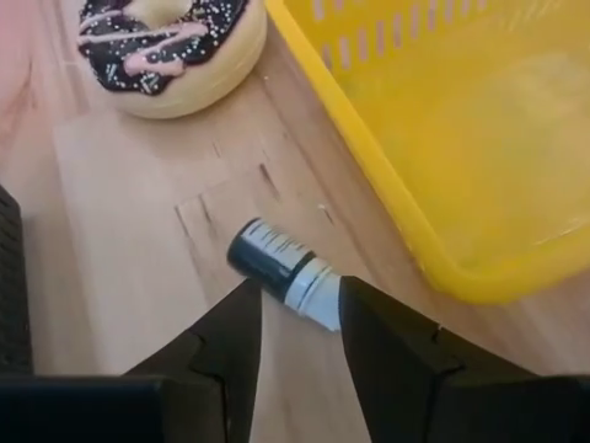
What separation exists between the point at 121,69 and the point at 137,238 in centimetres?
6.6

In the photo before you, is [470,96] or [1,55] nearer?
[470,96]

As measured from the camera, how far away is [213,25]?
5.89 inches

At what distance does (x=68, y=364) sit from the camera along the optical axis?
13.3cm

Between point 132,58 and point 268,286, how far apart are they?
0.102 m

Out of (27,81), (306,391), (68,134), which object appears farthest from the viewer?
(27,81)

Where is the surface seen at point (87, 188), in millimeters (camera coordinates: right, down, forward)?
(-89, -14, 164)

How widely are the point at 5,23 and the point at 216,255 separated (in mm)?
213

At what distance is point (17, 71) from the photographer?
0.205m

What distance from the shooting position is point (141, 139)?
0.560 ft

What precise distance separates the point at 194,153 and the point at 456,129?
3.96 inches

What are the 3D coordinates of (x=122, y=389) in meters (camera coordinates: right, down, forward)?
(-0.015, 0.015, 0.033)

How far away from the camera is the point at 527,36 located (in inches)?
6.21

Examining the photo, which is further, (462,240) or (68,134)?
(68,134)

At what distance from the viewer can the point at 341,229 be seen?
139 millimetres

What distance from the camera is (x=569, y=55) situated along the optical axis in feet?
0.496

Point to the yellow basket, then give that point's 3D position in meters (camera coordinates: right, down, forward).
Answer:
(487,135), at (0.067, -0.030, 0.143)

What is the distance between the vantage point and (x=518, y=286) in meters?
0.075
